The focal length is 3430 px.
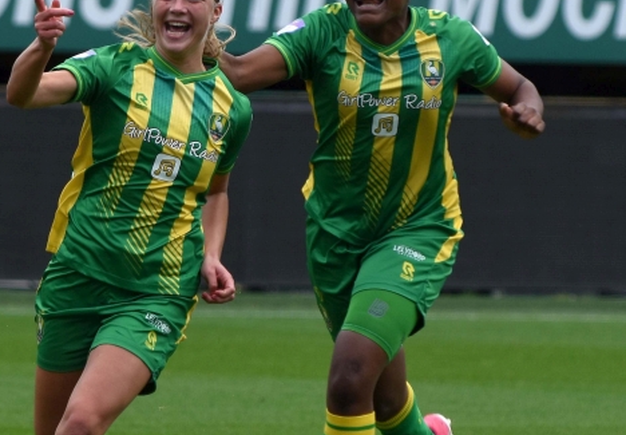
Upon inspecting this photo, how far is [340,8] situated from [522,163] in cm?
2729

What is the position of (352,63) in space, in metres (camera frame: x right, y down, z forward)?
(0.14, -0.54, 12.11)

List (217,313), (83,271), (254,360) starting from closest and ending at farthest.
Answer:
(83,271), (254,360), (217,313)

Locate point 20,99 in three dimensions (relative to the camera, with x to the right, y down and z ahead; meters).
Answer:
(-0.88, -0.35, 10.28)

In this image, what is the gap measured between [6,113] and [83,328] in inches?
1091

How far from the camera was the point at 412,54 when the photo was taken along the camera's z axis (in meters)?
12.2

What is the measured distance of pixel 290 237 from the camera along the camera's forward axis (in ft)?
129

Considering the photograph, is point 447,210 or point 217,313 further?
point 217,313

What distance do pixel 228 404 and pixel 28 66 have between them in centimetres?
1214

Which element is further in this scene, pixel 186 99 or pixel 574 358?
pixel 574 358

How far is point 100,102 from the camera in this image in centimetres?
1105

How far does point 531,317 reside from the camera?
117 ft

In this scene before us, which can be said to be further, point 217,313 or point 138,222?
point 217,313

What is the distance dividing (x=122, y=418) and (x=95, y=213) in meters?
10.2

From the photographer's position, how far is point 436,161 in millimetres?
12389

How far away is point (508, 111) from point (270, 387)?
40.2 ft

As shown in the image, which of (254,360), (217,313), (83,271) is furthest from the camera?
(217,313)

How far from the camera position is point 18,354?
89.4 feet

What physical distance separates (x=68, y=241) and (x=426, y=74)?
1.68m

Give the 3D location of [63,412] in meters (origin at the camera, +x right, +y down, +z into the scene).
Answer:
(-0.82, 0.64, 11.25)

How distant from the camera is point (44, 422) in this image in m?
11.4

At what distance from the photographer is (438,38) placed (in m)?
12.4

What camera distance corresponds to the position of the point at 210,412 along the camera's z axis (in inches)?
843
